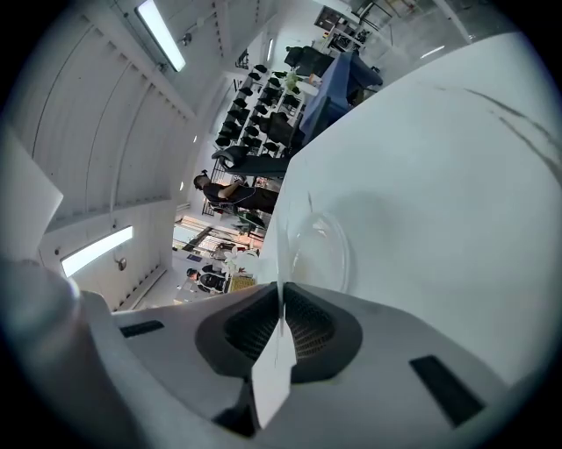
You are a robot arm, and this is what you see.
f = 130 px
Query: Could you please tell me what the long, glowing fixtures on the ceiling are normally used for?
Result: Lighting the room
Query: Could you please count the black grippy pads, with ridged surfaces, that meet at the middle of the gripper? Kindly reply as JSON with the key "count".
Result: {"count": 2}
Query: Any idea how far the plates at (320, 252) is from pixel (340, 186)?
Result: 94 millimetres
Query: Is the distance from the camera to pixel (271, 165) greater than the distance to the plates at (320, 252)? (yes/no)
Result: Yes
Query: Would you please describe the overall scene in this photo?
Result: A wide-angle, tilted view from a gripper looks across a smooth white tabletop inside a large room with white walls and a high ceiling. A thin white piece is at the gripper's tips, and a clear round item rests on the table just beyond. In the background there are people, dark items in rows and bright ceiling lights.
